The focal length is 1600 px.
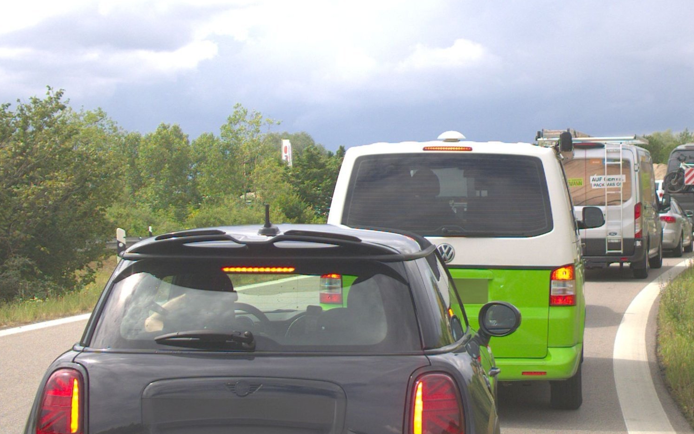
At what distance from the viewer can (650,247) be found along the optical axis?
28.1 m

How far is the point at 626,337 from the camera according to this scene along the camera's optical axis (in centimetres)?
1761

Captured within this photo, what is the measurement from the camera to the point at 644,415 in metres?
11.3

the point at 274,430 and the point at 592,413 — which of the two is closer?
the point at 274,430

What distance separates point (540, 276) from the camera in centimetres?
1074

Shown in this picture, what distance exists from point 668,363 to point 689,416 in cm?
356

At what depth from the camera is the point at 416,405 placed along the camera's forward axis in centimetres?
524

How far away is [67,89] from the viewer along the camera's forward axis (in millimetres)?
34056

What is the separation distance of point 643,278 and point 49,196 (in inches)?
443

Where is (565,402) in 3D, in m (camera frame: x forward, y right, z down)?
(10.67, 1.46, 1.23)

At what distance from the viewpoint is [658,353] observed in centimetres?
1587

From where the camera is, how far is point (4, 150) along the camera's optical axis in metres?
33.2

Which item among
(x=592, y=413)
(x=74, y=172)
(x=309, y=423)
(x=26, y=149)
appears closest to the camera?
(x=309, y=423)

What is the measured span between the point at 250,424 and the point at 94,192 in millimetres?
29087

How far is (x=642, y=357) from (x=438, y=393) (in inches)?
412

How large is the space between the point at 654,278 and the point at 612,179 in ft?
6.70

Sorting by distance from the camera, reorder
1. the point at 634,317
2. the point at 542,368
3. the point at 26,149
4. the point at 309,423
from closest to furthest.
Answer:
1. the point at 309,423
2. the point at 542,368
3. the point at 634,317
4. the point at 26,149

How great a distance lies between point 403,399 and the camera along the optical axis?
5.28 metres

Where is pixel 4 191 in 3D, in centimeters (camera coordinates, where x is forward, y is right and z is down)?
(3064, -652, -48)

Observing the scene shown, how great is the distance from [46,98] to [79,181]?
3.17m

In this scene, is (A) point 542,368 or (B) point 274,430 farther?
(A) point 542,368

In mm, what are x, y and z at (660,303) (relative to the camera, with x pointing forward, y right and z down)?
(22785, 4485, 1226)

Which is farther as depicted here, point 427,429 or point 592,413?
point 592,413
